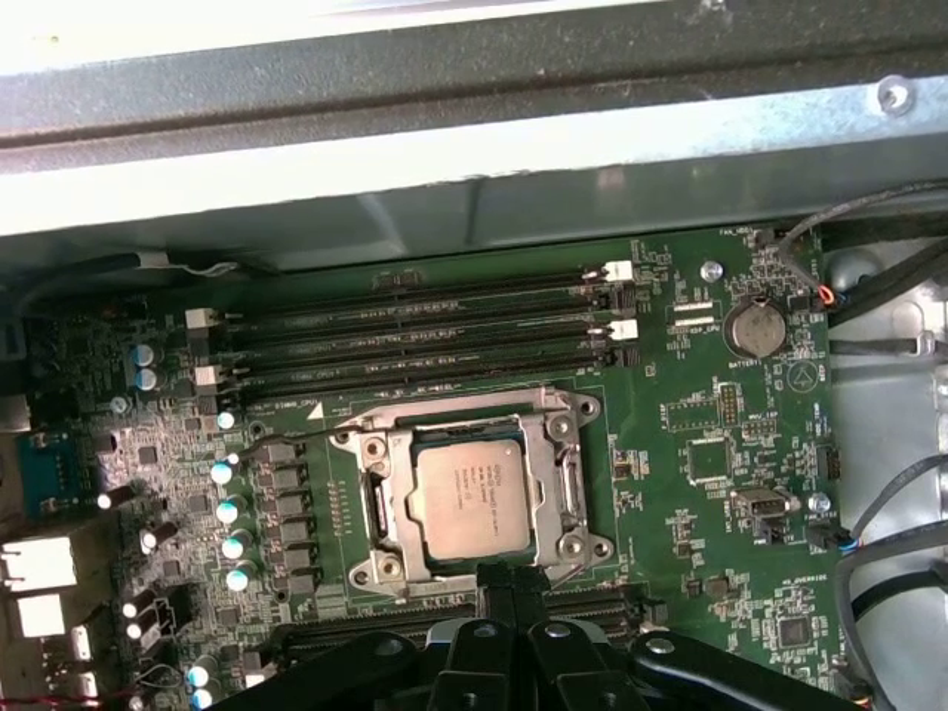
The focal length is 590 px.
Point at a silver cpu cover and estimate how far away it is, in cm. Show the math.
Location: (462, 485)
Edge pixels: (363, 505), (583, 480)
Span in the image = √((583 - 363)² + (505 - 480)²) = 221 px
True span ≈ 8.3 cm
Distance from the camera = focal length · true span / span in the image = 590 · 8.3 / 221 = 22.2 cm
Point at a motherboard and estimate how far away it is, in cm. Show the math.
Location: (307, 448)
Edge pixels: (31, 480), (835, 456)
Span in the image = √((835 - 31)² + (480 - 456)²) = 804 px
True span ≈ 30.1 cm
Distance from the camera = focal length · true span / span in the image = 590 · 30.1 / 804 = 22.1 cm
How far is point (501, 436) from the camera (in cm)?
21.9
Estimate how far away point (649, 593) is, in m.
0.23
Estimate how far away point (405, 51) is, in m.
0.07
